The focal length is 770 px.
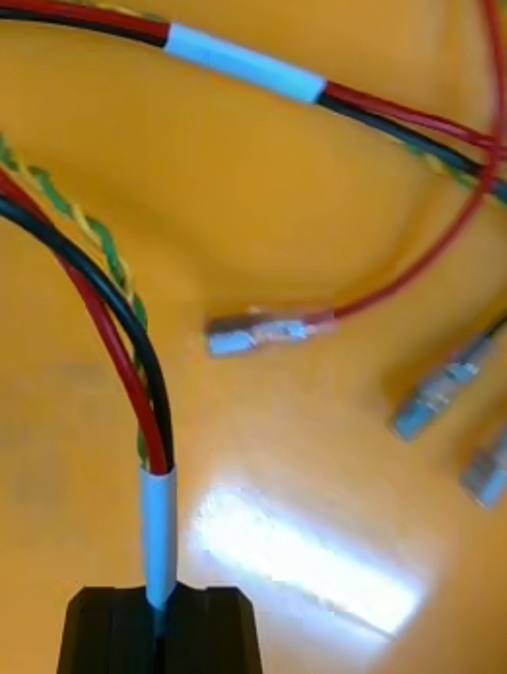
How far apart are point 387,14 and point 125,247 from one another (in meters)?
0.054

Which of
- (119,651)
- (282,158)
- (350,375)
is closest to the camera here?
(119,651)

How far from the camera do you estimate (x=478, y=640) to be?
174 mm

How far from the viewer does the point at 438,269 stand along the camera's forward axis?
0.422 feet

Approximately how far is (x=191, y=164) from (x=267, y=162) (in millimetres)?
12

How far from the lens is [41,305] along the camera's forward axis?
0.421 ft

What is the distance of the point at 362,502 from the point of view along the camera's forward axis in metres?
0.153

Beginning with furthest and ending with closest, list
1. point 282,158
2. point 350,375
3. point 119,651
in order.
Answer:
point 350,375
point 282,158
point 119,651

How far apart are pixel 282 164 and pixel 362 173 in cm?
1.2

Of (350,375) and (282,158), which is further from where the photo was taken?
(350,375)

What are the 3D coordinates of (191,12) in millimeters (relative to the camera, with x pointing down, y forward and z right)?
(-47, 105, -9)

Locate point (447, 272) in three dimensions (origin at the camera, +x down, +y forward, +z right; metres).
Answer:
(-0.011, 0.129, 0.031)

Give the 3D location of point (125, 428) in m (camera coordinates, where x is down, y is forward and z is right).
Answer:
(0.016, 0.142, -0.024)

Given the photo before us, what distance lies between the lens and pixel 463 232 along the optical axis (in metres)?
0.125

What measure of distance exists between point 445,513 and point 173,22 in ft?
0.341

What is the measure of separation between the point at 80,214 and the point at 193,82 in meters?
0.027

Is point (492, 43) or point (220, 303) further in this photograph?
point (220, 303)

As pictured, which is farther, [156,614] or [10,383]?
[10,383]

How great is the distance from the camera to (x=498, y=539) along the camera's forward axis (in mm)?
159

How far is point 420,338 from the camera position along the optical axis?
13.5 cm

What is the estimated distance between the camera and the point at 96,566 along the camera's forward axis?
160mm

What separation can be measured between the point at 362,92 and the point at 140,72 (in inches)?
1.30

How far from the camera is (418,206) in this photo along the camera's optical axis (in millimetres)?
123
